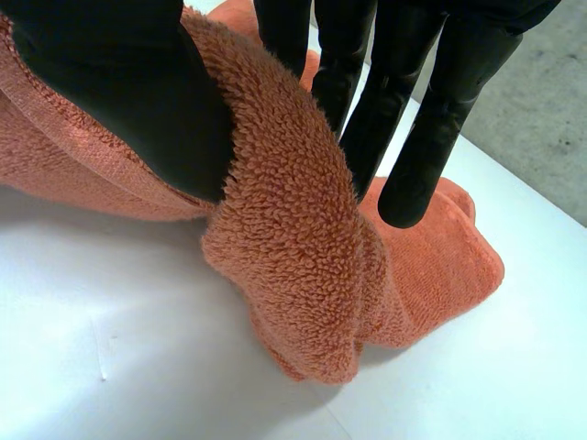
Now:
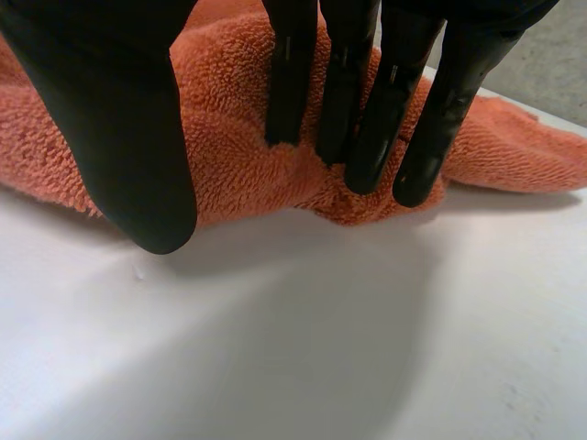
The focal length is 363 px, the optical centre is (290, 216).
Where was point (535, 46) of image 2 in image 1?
[509, 107]
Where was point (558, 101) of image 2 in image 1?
[518, 161]
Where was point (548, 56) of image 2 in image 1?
[518, 119]
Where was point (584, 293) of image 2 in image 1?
[443, 393]
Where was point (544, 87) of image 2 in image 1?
[509, 146]
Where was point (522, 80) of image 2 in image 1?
[492, 134]
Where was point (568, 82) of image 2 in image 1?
[529, 147]
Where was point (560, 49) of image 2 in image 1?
[529, 116]
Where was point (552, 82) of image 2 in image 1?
[517, 143]
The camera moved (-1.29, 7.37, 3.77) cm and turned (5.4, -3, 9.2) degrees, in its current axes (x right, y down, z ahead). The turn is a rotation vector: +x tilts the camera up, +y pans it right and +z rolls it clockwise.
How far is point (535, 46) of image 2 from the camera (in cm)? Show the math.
In image 1: (509, 107)
Lens distortion: small
Corrected for the turn = (509, 107) rotated by (-5.4, 3, -9.2) degrees = (511, 106)
Shift in y = 106 - 46 = 60 px
Pixels from centre = 106 - 216 = -110 px
Depth = (focal length × move down - pixels from centre × move ahead) / shift = (363 × 7.37 - (-110) × 3.77) / 60 = (2675.31 - (-414.7)) / 60 = 3090.01 / 60 = 51.5 cm
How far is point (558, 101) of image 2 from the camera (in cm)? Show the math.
In image 1: (518, 161)
Lens distortion: small
Corrected for the turn = (518, 161) rotated by (-5.4, 3, -9.2) degrees = (532, 156)
Shift in y = 156 - 101 = 55 px
Pixels from centre = 156 - 216 = -60 px
Depth = (focal length × move down - pixels from centre × move ahead) / shift = (363 × 7.37 - (-60) × 3.77) / 55 = (2675.31 - (-226.2)) / 55 = 2901.51 / 55 = 52.8 cm
